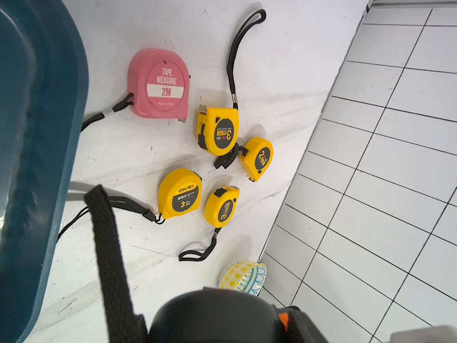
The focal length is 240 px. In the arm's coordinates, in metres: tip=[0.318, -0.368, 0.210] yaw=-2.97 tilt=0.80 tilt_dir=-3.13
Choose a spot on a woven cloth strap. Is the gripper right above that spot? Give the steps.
Woven cloth strap: pixel (111, 268)
Where the gripper would land: (50, 157)
Error right in the image ≈ -0.023 m, after correcting for the viewing angle (in raw pixels, the point is right of the landing spot)
Error up in the image ≈ 0.037 m, after correcting for the viewing angle (in raw pixels, the point is below the landing spot)
Image right, in the arm's axes = (cos(yaw), sin(yaw)) = (cos(-2.97), sin(-2.97)) = (-0.985, -0.171)
Image up, in the arm's axes = (-sin(yaw), cos(yaw)) = (0.171, -0.985)
Move = error right × image right + error up × image up = -0.023 × (-0.985, -0.171) + 0.037 × (0.171, -0.985) = (0.029, -0.033) m
Goal = tip + move = (0.318, -0.368) + (0.029, -0.033) = (0.347, -0.401) m
Distance to move = √(0.029² + (-0.033)²) = 0.044 m
Lined up (within 0.02 m)? 0.044 ≥ 0.02, so no
